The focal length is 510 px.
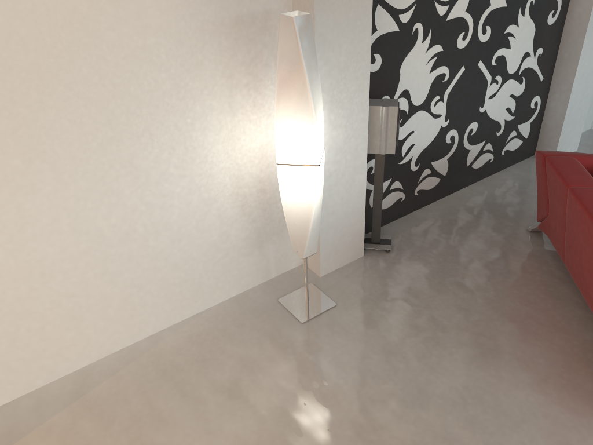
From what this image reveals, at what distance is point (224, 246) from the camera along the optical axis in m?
3.21

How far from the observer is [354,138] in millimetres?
3188

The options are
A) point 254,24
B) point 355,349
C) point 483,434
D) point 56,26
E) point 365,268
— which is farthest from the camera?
point 365,268

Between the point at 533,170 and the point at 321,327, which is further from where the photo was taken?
the point at 533,170

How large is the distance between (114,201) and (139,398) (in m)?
1.06

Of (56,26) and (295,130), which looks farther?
(295,130)

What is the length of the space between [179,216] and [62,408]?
1.19m

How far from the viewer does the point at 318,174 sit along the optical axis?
270 centimetres

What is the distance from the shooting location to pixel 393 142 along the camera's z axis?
3314mm

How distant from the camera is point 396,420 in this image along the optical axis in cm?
258

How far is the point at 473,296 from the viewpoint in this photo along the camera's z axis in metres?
3.33

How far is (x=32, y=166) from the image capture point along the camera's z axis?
2.34m

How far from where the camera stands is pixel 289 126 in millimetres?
2584

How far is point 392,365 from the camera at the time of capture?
288cm

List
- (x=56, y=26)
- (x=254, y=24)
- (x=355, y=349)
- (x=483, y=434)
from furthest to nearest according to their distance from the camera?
(x=355, y=349) → (x=254, y=24) → (x=483, y=434) → (x=56, y=26)

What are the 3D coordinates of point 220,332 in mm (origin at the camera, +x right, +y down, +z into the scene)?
(-467, 677, 3152)

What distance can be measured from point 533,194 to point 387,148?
1.78m

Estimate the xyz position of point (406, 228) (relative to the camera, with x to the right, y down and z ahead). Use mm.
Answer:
(863, 43, 4038)

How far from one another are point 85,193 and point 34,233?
30 cm

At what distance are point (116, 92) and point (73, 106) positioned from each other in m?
0.20

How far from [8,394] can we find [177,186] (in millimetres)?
1437

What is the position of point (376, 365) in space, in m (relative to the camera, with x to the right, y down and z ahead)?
(0.45, 0.80, 2.88)

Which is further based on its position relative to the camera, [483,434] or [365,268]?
[365,268]
